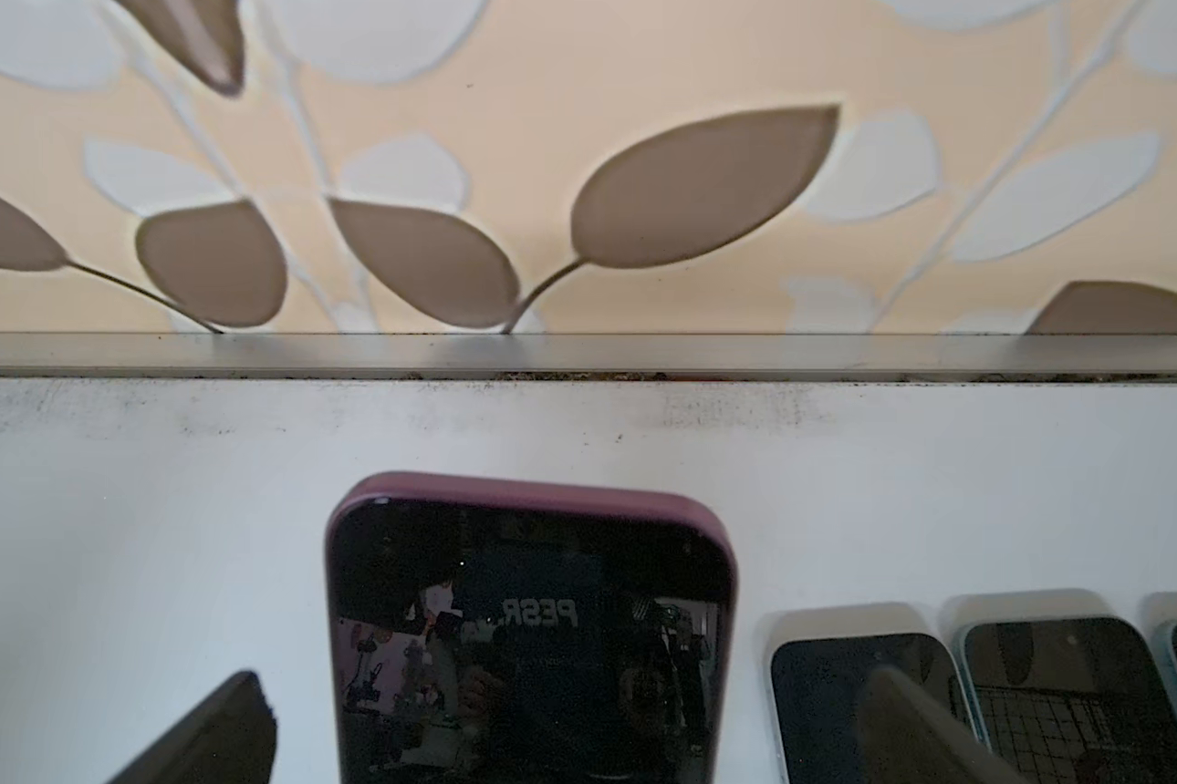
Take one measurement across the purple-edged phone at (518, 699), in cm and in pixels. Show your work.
True size ≈ 6.9 cm
Endpoints: (335, 691), (718, 708)
Apparent size = √((718 - 335)² + (708 - 691)²) = 383 px
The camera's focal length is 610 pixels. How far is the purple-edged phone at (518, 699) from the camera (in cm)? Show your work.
Depth = focal length × true size / apparent size = 610 × 6.9 / 383 = 11.0 cm
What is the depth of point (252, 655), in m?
0.25
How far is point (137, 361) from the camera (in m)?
0.33
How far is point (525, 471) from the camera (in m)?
0.28
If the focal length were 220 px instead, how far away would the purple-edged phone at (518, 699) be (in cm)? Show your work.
Depth = focal length × true size / apparent size = 220 × 6.9 / 383 = 4.0 cm
